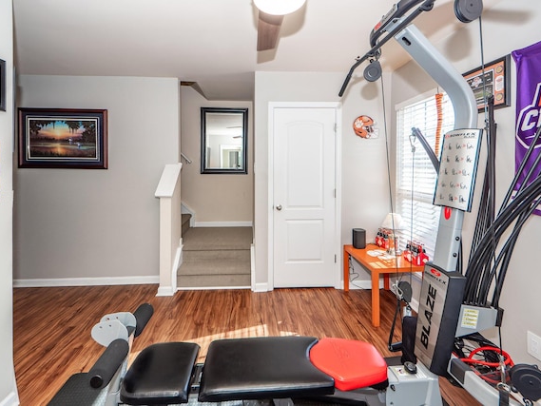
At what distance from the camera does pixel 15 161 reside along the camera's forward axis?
136 inches

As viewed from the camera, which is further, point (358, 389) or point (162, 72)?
point (162, 72)

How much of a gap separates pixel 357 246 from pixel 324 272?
51 centimetres

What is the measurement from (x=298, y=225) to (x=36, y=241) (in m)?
3.05

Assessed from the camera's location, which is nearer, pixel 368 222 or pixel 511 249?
pixel 511 249

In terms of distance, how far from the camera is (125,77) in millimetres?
3504

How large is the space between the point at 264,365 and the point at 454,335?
82cm

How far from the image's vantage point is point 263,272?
3.51 m

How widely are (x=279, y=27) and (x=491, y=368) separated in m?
2.01

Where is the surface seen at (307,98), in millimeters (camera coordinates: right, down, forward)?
(411, -1165, 3429)

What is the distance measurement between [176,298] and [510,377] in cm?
289

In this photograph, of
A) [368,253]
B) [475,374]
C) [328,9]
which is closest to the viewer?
[475,374]

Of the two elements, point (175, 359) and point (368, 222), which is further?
point (368, 222)

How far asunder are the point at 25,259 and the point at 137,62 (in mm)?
2618

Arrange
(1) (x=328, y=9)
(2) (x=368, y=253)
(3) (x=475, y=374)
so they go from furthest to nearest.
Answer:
(2) (x=368, y=253), (1) (x=328, y=9), (3) (x=475, y=374)

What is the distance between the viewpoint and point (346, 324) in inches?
107

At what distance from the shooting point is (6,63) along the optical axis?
1.64m

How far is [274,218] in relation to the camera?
11.4 feet

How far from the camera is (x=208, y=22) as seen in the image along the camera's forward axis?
2272mm

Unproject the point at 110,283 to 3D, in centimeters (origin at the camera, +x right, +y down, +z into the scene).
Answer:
(-191, 96, 363)

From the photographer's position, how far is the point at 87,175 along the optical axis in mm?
3556

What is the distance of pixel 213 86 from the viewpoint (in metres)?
3.95

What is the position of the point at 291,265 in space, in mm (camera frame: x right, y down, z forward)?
(239, 720, 3531)
